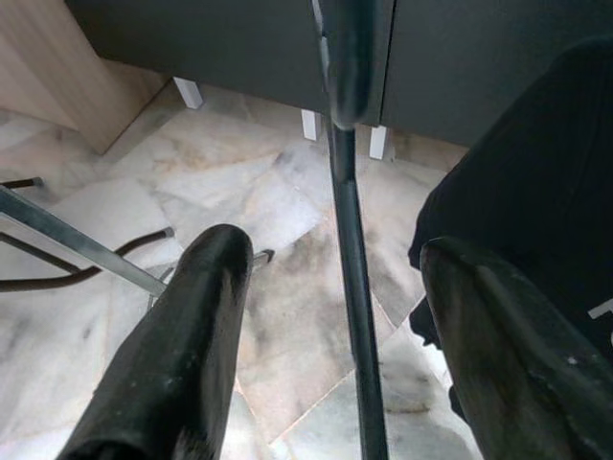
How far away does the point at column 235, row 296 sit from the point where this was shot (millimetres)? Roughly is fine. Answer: Approx. 81 mm
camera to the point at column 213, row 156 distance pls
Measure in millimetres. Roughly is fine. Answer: Approx. 1055 mm
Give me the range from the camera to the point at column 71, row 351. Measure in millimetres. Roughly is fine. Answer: Approx. 839 mm
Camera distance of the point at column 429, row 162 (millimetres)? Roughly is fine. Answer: Approx. 988 mm
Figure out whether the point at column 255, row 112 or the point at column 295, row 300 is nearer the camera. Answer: The point at column 295, row 300
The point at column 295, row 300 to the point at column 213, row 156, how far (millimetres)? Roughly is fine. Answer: Approx. 473 mm
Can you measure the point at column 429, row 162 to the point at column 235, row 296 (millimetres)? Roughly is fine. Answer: Approx. 980 mm
